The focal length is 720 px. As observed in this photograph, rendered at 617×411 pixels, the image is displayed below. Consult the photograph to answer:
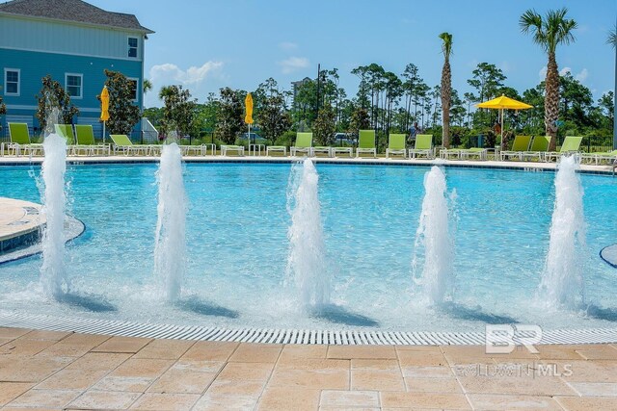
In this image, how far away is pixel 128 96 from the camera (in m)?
32.0

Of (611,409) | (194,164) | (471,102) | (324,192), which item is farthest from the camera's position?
(471,102)

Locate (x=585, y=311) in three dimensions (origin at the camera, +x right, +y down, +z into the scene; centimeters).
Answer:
(229, 87, 593)

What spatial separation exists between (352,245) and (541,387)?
5.84 m

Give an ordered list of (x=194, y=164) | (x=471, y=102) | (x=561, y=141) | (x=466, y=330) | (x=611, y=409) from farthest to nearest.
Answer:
(x=471, y=102)
(x=561, y=141)
(x=194, y=164)
(x=466, y=330)
(x=611, y=409)

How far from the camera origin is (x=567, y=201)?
6.35m

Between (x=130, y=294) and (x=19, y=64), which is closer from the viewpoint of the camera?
(x=130, y=294)

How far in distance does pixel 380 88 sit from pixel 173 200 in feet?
173

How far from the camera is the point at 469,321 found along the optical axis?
5656 millimetres

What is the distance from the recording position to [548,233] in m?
10.6

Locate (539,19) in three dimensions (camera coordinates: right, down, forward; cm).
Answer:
(944, -760, 2941)

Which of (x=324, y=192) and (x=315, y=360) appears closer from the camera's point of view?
(x=315, y=360)

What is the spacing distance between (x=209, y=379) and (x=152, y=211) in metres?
8.93

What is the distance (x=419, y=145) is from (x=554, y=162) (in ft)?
16.3

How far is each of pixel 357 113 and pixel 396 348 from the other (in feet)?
107

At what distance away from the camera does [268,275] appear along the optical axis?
24.5 ft

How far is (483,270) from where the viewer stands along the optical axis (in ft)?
25.8

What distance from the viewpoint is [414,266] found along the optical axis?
7961 mm

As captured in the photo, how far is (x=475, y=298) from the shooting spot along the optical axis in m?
6.55

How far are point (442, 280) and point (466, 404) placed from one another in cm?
297

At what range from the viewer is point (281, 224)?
11.0 metres

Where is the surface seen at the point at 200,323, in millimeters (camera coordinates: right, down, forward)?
(-821, 897, 5445)

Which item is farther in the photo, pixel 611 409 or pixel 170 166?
pixel 170 166
